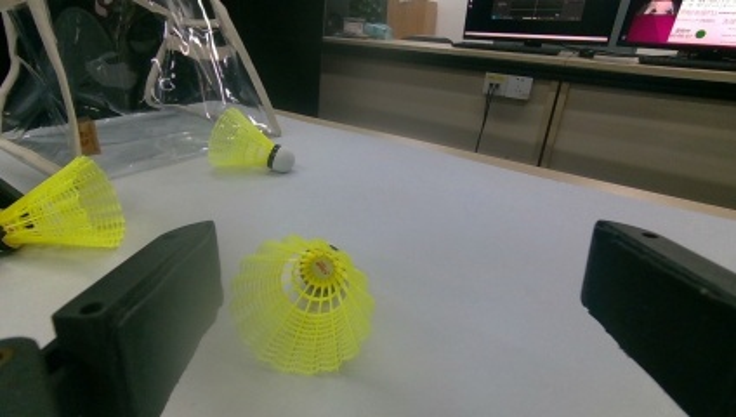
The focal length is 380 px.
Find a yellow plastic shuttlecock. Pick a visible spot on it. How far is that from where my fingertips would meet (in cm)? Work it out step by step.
Where the fingertips would meet: pixel (396, 237), depth ≈ 11.2 cm
Yellow plastic shuttlecock: pixel (304, 317), depth ≈ 17.6 cm
Ahead = object depth - fingertip depth = 17.6 - 11.2 = 6.4 cm
Right of the fingertips ≈ -3.8 cm
Down from the fingertips ≈ 4.2 cm
Total distance = √(ahead² + right² + down²) = √(6.4² + (-3.8)² + 4.2²) = 8.5 cm
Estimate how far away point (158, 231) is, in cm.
27.7
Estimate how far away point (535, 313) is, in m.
0.218
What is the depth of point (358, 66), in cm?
156.4
